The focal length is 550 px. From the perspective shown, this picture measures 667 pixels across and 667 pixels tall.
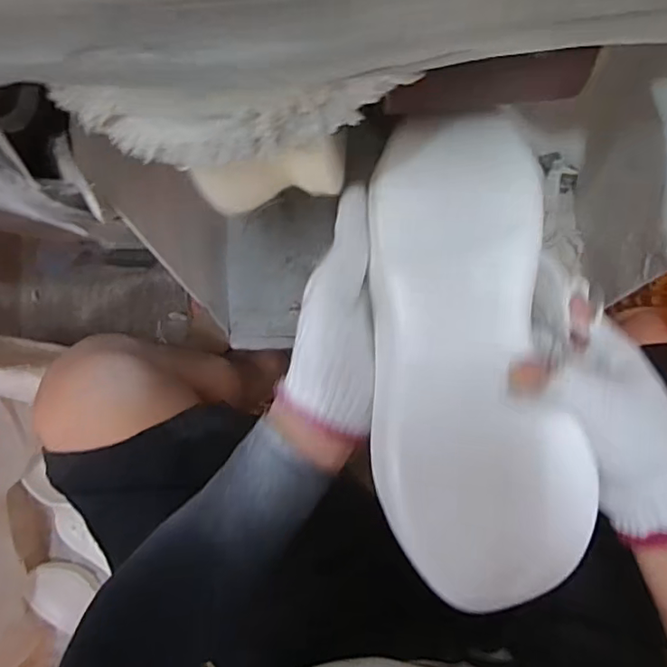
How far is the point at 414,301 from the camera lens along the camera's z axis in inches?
11.96

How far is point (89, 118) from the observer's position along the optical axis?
208mm

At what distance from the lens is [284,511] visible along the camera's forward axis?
1.148 ft

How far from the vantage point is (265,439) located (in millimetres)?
353

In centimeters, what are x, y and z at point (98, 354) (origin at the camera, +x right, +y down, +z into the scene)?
(-18.0, 1.6, 41.9)

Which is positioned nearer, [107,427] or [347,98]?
[347,98]

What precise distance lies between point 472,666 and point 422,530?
189mm

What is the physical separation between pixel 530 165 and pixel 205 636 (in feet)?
1.156

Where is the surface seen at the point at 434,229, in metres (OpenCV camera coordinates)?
(0.055, -0.057, 0.297)

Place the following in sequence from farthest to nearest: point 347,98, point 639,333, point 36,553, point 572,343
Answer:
point 36,553
point 639,333
point 572,343
point 347,98

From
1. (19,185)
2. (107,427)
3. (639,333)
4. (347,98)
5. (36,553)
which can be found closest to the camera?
(347,98)

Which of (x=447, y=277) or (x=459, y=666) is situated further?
(x=459, y=666)

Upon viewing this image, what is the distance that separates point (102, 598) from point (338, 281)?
258 mm

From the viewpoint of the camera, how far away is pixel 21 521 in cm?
103.6

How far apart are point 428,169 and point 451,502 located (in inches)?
7.13

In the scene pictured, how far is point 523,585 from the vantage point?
0.316m

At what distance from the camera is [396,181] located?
30.3 centimetres

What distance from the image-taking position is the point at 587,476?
303 millimetres

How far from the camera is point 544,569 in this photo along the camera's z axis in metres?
0.317

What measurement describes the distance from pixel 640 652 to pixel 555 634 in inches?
2.42

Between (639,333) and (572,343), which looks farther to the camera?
(639,333)

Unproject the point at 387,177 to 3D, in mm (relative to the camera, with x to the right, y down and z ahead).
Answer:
(30, -87, 306)

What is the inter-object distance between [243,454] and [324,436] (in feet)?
0.185
